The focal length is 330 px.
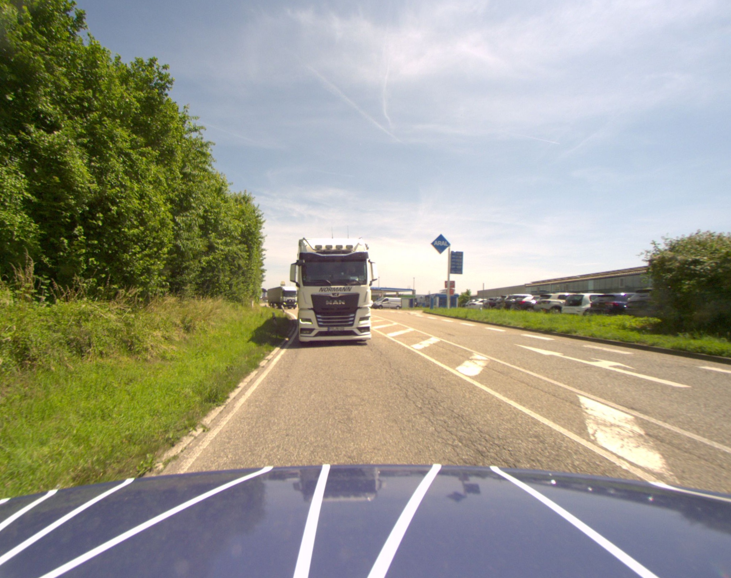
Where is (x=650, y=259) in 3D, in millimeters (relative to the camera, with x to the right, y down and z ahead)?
(10103, -1009, 13219)

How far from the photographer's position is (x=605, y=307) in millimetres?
16918

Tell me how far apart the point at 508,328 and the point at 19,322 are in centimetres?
1758

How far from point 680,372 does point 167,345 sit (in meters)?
12.4

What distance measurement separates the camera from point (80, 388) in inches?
188

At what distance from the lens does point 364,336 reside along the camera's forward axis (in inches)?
569

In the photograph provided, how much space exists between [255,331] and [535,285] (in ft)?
175

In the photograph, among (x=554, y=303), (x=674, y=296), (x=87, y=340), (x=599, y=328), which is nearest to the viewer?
(x=87, y=340)

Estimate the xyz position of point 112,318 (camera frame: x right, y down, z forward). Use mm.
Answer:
(-5996, 685, 7029)

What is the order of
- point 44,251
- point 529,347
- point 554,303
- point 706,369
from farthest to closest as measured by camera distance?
point 554,303, point 529,347, point 706,369, point 44,251

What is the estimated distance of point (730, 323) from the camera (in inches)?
404

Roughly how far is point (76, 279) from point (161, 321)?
237 cm

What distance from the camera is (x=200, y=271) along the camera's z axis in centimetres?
1478

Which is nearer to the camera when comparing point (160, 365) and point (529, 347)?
point (160, 365)

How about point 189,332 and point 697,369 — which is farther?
point 189,332

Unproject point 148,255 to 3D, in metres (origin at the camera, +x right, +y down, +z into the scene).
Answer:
(-5.98, -0.91, 8.34)

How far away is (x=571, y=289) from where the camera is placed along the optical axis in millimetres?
49998

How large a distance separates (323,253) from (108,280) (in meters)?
6.80

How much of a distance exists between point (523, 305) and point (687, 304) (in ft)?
41.8

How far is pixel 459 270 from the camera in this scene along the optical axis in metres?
35.0

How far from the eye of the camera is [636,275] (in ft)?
115

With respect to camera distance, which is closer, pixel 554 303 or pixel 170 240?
pixel 170 240

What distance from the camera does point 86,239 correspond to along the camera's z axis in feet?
21.5
